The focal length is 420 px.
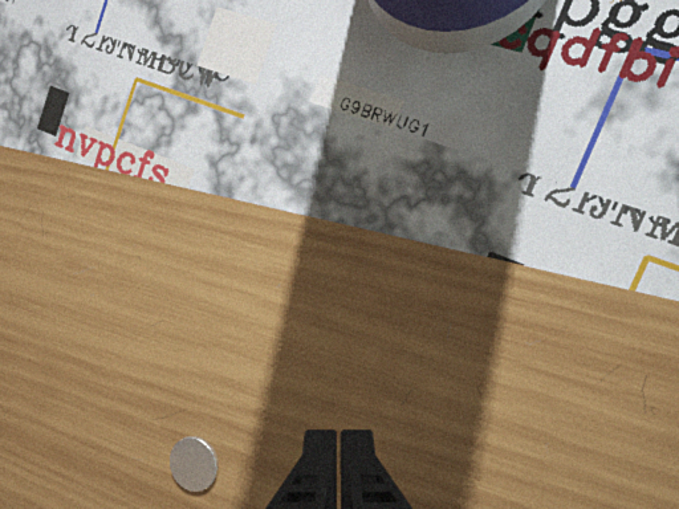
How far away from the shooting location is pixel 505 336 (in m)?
0.14

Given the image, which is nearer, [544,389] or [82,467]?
[544,389]

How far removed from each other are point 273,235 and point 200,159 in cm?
4.5

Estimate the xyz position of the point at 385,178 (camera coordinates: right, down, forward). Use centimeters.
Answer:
(1.7, -2.8, 15.4)

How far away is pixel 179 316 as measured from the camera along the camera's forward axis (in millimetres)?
176

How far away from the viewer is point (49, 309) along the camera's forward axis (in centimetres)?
19.3

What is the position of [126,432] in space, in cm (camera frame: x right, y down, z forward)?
(-9.1, 7.7, 18.2)

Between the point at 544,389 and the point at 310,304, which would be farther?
the point at 310,304

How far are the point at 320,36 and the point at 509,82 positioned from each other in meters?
0.07

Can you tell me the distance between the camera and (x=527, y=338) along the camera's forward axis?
0.464 ft

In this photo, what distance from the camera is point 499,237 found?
144 mm

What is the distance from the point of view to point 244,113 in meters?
0.17

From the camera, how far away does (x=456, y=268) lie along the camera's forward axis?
0.15 metres

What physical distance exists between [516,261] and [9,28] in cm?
24.7

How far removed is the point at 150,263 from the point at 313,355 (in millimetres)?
80

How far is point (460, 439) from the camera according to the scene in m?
0.15
